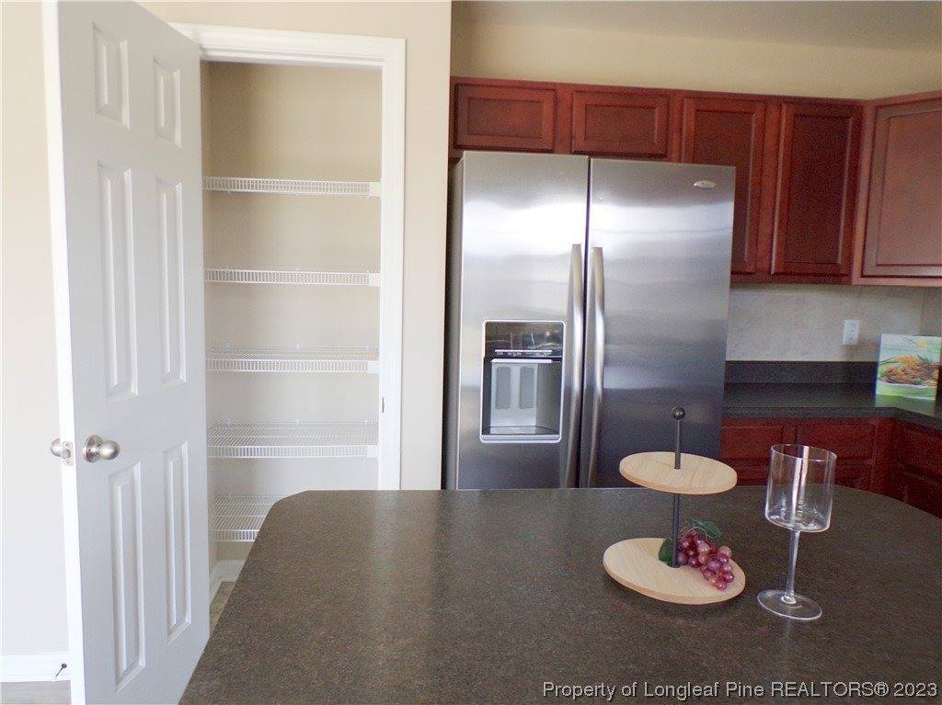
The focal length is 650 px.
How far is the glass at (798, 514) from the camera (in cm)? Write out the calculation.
Edges: (804, 444), (788, 619)
Real size ≈ 22.8 cm
Size in pixels = √((804 − 788)² + (619 − 444)²) = 176 px
Distance from the camera = focal length × real size ÷ size in pixels = 650 × 22.8 ÷ 176 = 84.2 cm
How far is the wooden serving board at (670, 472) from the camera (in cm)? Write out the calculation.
Edges: (618, 470), (737, 477)
Real size ≈ 17.0 cm
Size in pixels = √((737 − 618)² + (477 − 470)²) = 119 px
Distance from the camera = focal length × real size ÷ size in pixels = 650 × 17.0 ÷ 119 = 92.9 cm
